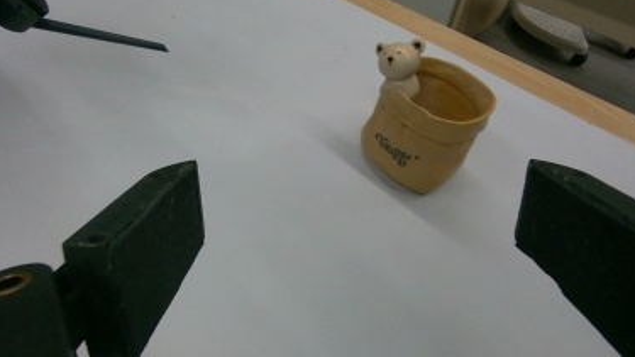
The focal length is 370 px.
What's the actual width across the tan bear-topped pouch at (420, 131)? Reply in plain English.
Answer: Side to side, the width of the tan bear-topped pouch at (420, 131) is about 7.2 centimetres.
